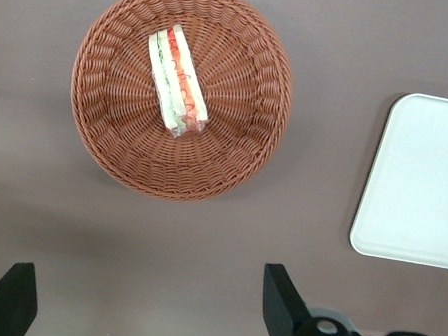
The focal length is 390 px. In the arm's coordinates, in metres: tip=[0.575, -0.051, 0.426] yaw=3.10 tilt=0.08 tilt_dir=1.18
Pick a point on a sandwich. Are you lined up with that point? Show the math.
Sandwich: at (179, 81)
Where the gripper would land: (176, 130)
Offset right in the image ≈ 0.004 m
Offset up in the image ≈ 0.052 m
Image right, in the arm's axes = (cos(yaw), sin(yaw)) = (cos(3.10), sin(3.10)) = (-0.999, 0.042)
Image up, in the arm's axes = (-sin(yaw), cos(yaw)) = (-0.042, -0.999)
Move = offset right * image right + offset up * image up = 0.004 * (-0.999, 0.042) + 0.052 * (-0.042, -0.999) = (-0.006, -0.052) m
New position = tip + move = (0.575, -0.051) + (-0.006, -0.052) = (0.569, -0.103) m
Distance to move = sqrt((-0.006)^2 + (-0.052)^2) = 0.052 m
Lined up (within 0.02 m)? 0.052 >= 0.02, so no
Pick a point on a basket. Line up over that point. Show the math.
Basket: at (109, 150)
Where the gripper would land: (176, 130)
Offset right in the image ≈ -0.098 m
Offset up in the image ≈ -0.049 m
Image right, in the arm's axes = (cos(yaw), sin(yaw)) = (cos(3.10), sin(3.10)) = (-0.999, 0.042)
Image up, in the arm's axes = (-sin(yaw), cos(yaw)) = (-0.042, -0.999)
Move = offset right * image right + offset up * image up = -0.098 * (-0.999, 0.042) + (-0.049) * (-0.042, -0.999) = (0.100, 0.045) m
New position = tip + move = (0.575, -0.051) + (0.100, 0.045) = (0.675, -0.006) m
Distance to move = sqrt(0.100^2 + 0.045^2) = 0.110 m
Already lined up (within 0.02 m)? 0.110 >= 0.02, so no
